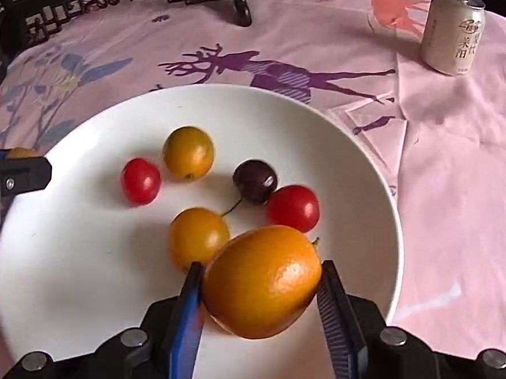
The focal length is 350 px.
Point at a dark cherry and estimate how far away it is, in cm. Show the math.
Pixel: (254, 180)
Opposite edges: (240, 195), (270, 165)
Apparent size = √((270 - 240)² + (195 - 165)²) = 42 px
True size ≈ 2.6 cm
Depth = focal length · true size / apparent size = 350 · 2.6 / 42 = 21.7 cm
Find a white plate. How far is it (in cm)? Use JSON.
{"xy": [71, 266], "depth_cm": 20.2}
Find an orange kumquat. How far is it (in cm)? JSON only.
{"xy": [263, 282], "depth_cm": 10.0}
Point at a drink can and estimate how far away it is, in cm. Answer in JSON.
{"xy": [452, 31], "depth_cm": 29.7}
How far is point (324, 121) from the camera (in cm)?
24.1
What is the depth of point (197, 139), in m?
0.226
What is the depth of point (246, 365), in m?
0.167
